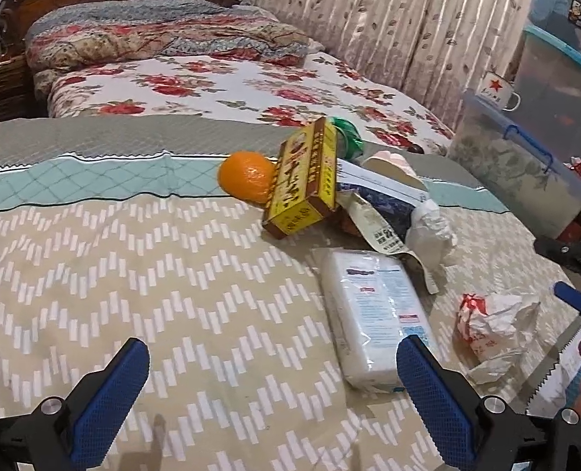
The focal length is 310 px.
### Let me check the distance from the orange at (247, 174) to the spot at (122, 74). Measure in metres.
0.895 metres

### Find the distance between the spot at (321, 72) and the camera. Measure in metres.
1.422 metres

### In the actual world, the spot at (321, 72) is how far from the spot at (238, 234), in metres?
1.450 metres

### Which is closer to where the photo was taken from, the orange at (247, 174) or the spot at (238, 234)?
The spot at (238, 234)

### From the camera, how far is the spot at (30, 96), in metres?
0.970 metres

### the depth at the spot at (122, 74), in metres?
0.833 metres

